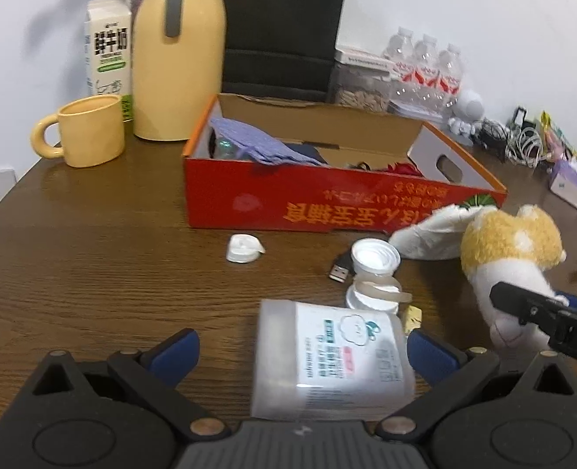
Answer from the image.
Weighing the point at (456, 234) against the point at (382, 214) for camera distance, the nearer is the point at (456, 234).
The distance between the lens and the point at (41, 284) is 210 millimeters.
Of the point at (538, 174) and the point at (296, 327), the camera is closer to the point at (296, 327).
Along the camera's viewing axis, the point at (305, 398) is 137 millimeters out.
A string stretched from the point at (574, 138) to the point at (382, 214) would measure 998 millimeters.
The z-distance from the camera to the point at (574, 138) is 728 millimeters.
